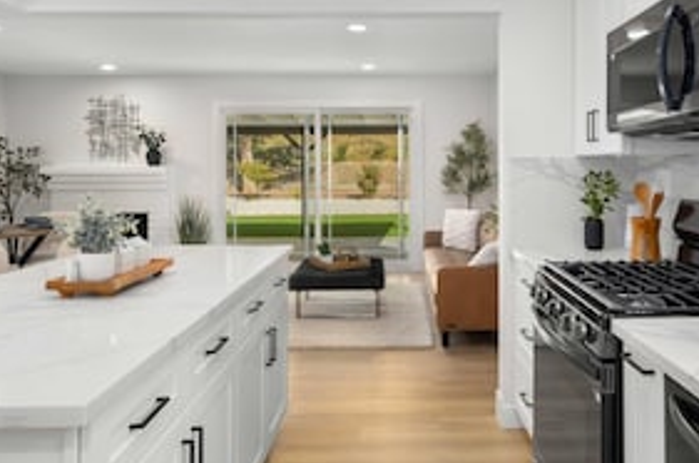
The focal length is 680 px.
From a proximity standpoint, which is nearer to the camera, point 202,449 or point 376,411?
point 202,449

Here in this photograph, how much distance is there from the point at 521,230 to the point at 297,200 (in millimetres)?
5172

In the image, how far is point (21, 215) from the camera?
8.22m

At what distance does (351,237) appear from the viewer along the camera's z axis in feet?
26.9

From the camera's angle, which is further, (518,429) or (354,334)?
(354,334)

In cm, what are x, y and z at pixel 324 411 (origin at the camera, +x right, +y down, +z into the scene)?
(-10, 95, 366)

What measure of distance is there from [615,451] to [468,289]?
3.04 metres

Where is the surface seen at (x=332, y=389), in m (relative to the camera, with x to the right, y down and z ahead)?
(-0.07, 0.91, 4.01)

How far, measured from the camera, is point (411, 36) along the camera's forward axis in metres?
5.46

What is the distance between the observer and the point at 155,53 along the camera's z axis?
6678mm

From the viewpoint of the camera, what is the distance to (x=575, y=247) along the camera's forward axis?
3227 mm

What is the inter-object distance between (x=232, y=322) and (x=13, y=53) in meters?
5.51

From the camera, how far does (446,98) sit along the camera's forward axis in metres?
7.79

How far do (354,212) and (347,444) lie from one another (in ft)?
16.5

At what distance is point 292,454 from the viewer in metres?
3.14

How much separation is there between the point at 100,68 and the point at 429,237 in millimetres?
3994

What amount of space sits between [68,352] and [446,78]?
6726 millimetres

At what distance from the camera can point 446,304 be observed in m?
4.76

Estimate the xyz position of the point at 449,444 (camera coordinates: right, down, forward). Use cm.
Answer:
(49, 99, 317)

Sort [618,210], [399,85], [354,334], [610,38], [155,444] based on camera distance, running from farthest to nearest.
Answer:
1. [399,85]
2. [354,334]
3. [618,210]
4. [610,38]
5. [155,444]

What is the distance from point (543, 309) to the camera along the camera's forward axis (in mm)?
2245

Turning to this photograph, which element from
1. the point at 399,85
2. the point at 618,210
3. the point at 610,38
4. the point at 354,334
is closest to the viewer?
the point at 610,38

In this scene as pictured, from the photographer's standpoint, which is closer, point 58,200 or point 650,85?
point 650,85
